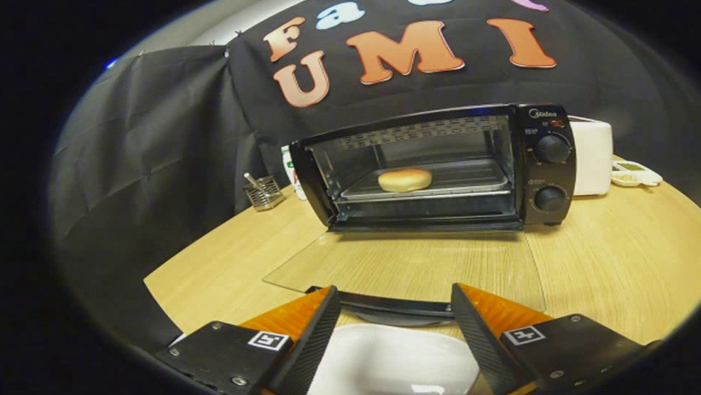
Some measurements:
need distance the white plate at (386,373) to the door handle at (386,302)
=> 7 centimetres
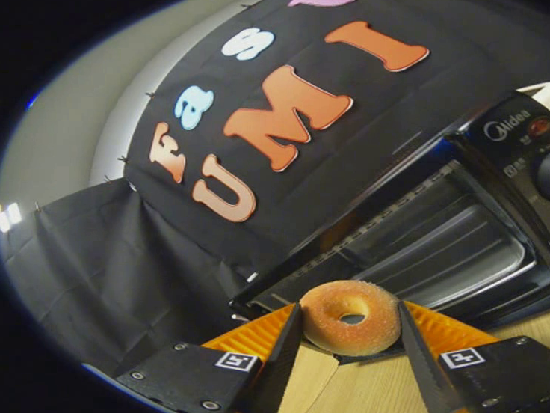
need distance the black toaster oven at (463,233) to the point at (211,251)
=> 132 centimetres
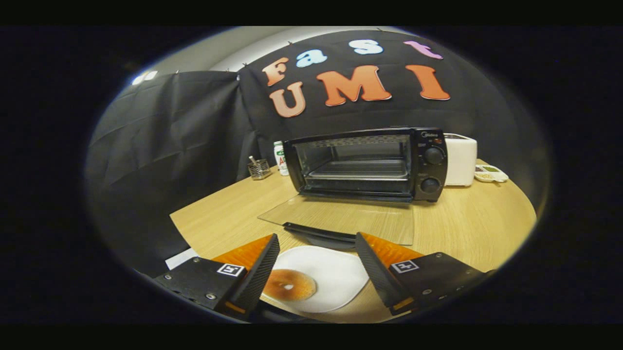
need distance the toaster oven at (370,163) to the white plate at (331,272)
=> 36 centimetres
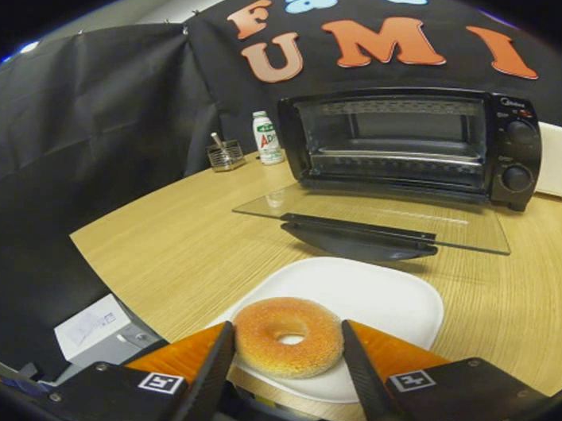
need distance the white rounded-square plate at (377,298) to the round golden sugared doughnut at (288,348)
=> 10 centimetres
